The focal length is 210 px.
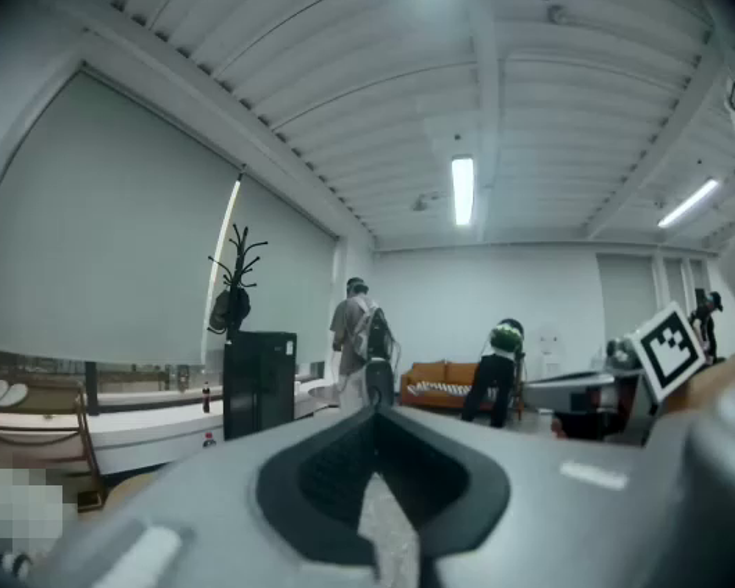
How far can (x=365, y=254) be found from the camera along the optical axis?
140.19 inches

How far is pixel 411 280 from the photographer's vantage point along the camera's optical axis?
136.77 inches

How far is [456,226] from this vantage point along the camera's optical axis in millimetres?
3051

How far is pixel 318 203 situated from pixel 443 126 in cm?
155.8

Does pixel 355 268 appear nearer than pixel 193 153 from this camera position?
No

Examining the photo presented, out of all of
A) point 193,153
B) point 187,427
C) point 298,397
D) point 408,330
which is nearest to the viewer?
point 187,427

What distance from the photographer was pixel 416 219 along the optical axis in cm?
299.9

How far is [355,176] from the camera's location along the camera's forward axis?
87.03 inches

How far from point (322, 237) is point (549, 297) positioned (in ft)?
11.203

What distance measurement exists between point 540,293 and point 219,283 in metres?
3.926

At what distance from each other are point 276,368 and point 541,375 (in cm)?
332.7

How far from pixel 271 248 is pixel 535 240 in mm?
3618

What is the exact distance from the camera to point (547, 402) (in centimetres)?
16.5

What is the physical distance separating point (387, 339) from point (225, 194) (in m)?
1.842

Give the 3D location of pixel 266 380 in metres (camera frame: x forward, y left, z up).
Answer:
(1.243, 0.668, -0.574)

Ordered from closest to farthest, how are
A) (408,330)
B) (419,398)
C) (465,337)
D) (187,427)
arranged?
(187,427), (419,398), (465,337), (408,330)

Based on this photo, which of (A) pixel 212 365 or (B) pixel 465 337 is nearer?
(A) pixel 212 365

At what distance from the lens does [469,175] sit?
1.549 meters

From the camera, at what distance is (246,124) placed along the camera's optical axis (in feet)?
4.286

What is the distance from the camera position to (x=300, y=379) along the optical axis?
241.1 centimetres

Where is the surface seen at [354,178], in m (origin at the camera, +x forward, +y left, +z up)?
(2.235, 0.147, 1.331)

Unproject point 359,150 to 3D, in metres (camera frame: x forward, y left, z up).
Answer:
(1.831, 0.070, 1.408)

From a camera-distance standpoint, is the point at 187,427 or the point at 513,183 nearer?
the point at 187,427
